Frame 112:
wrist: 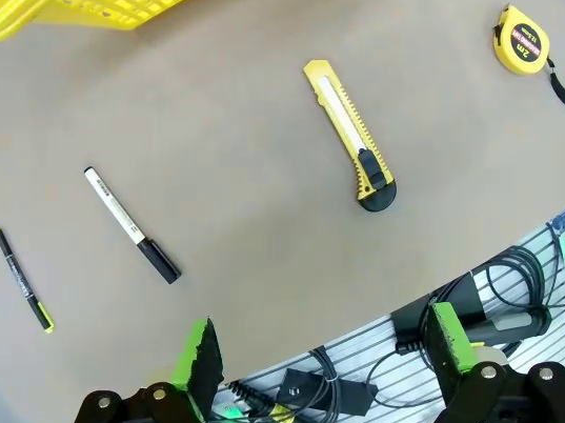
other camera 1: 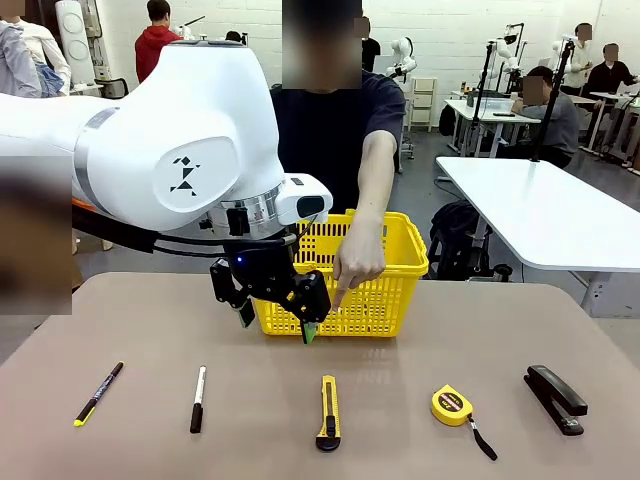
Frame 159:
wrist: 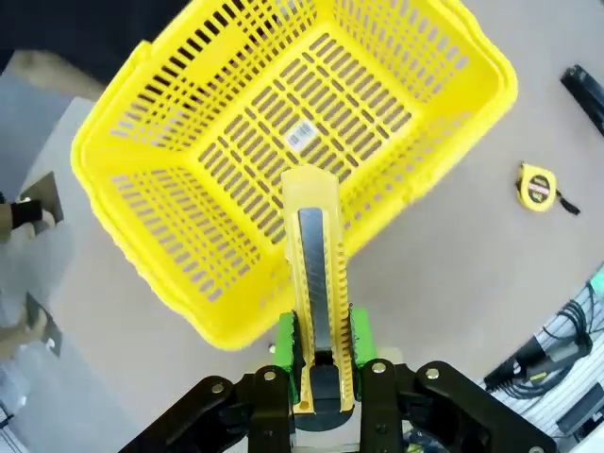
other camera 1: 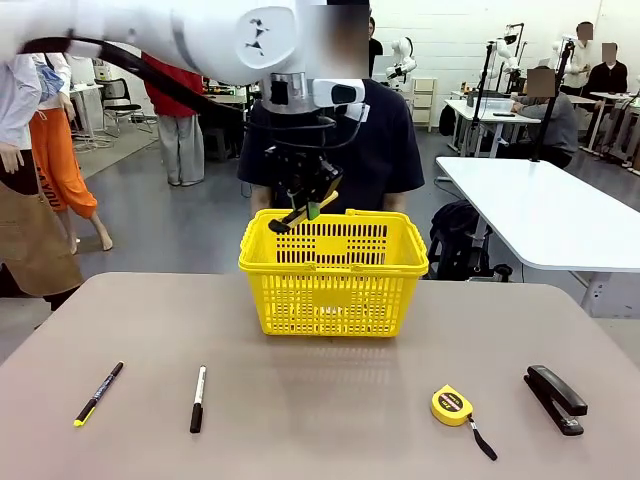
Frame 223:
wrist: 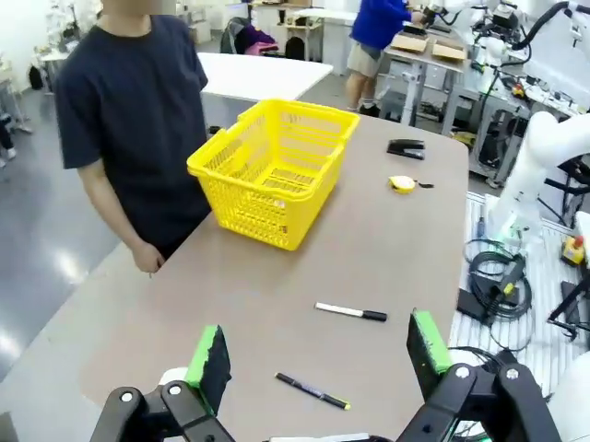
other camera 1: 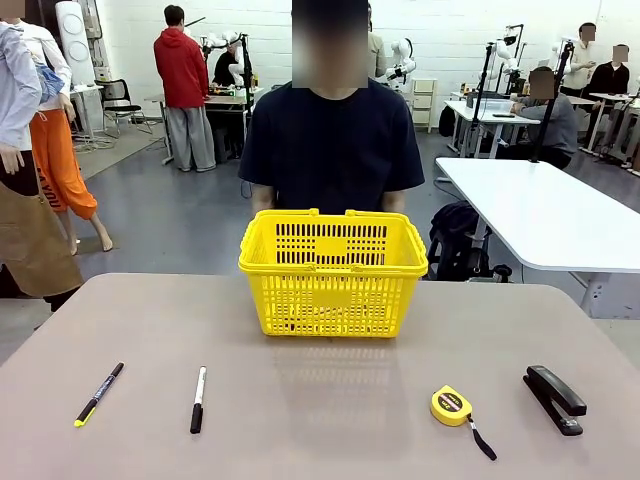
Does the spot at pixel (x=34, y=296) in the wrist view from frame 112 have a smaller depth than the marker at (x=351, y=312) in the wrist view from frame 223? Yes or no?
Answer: Yes.
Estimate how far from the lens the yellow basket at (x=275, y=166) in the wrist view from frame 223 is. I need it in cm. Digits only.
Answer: 91.3
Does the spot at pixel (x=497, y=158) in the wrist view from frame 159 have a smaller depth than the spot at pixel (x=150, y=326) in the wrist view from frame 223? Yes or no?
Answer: Yes.
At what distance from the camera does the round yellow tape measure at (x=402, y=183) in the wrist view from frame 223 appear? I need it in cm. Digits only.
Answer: 85.9
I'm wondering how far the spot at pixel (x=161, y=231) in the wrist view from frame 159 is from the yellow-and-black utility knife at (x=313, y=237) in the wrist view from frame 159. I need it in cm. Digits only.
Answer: 24.9
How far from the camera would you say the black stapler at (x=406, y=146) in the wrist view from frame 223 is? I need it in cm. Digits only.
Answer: 96.6
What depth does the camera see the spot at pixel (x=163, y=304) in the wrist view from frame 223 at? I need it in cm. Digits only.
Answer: 60.9
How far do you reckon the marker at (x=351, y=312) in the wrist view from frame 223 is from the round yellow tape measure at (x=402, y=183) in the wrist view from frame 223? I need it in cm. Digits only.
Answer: 41.6
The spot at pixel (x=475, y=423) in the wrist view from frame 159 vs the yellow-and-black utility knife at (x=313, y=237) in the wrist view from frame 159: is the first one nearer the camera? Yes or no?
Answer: Yes.
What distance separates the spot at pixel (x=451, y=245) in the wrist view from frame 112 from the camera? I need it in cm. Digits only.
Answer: 35.4
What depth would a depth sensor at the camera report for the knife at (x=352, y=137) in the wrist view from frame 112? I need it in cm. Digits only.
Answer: 32.7
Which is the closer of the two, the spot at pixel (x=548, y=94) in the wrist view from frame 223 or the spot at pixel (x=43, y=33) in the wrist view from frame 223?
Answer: spot at pixel (x=548, y=94) in the wrist view from frame 223
